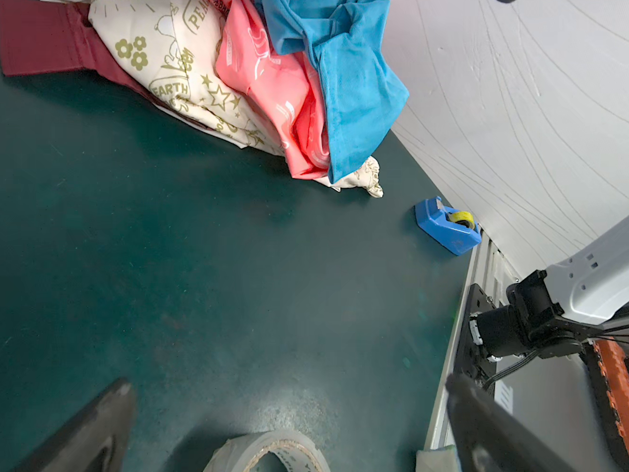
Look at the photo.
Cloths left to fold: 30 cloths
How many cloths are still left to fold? There are 30 cloths left to fold.
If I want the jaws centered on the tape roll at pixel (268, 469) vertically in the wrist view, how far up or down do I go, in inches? 7.4 inches down
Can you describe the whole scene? A dark green table fills most of the view, with a heap of maroon, patterned cream, pink and blue fabrics at the top. A small blue tape dispenser sits near the right edge and a pale tape roll is at the bottom. Part of a black and white robotic-looking device is at the right, beside a white wall or sheet, and dark gripper fingers show in the lower corners.
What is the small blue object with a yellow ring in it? It is a tape dispenser.
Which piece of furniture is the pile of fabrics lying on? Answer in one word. Table
